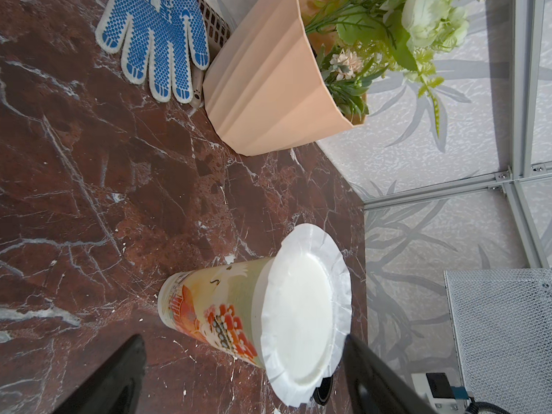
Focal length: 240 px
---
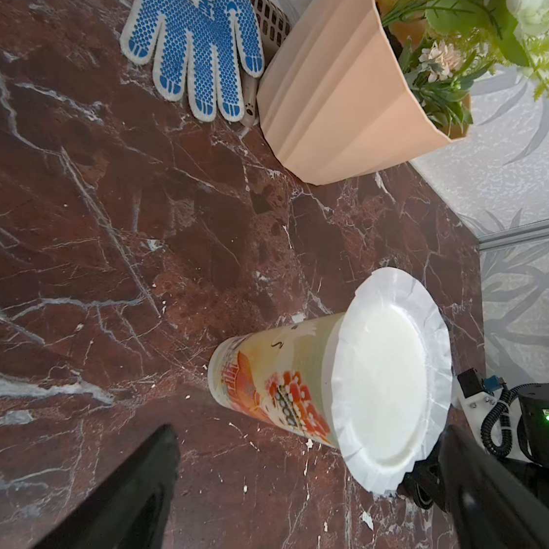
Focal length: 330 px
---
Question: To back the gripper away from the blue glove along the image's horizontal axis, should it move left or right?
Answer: right

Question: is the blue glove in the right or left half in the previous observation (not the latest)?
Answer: left

